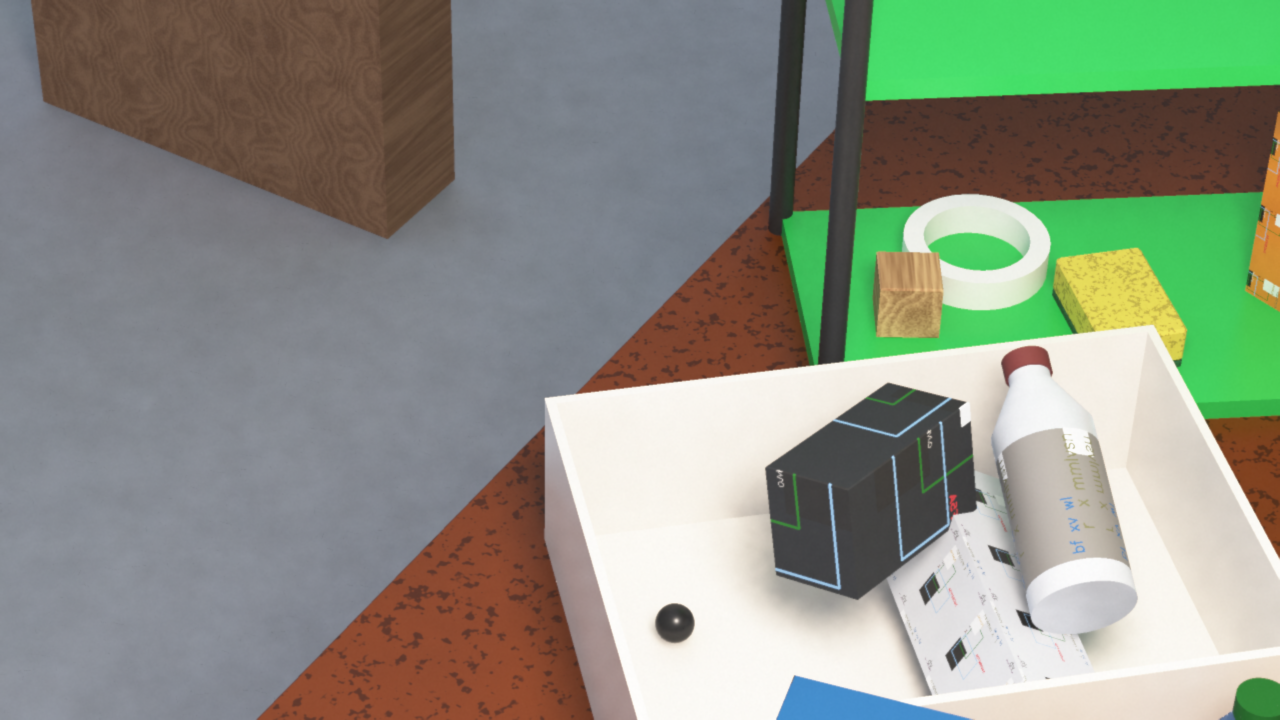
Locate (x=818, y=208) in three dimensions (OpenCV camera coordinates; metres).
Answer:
(0.132, -0.112, 2.294)

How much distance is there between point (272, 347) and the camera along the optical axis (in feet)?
11.669

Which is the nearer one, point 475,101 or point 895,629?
point 895,629

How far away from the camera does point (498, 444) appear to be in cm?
343.5

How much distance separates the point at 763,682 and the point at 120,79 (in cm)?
210.3

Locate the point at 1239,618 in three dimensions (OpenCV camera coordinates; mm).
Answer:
(366, 158, 1896)

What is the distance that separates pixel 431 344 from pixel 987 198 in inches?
55.74

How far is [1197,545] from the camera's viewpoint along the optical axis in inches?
76.92

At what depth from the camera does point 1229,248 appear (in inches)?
88.28

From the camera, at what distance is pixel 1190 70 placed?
75.98 inches

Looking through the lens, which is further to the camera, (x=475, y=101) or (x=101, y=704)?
(x=475, y=101)

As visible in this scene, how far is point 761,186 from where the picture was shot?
3816 mm

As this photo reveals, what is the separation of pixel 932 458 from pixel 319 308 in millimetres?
1837

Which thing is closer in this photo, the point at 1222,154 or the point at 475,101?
the point at 1222,154

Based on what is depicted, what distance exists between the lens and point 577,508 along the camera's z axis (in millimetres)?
1857

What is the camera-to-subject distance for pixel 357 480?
338.4cm

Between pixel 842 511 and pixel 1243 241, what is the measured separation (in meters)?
0.569
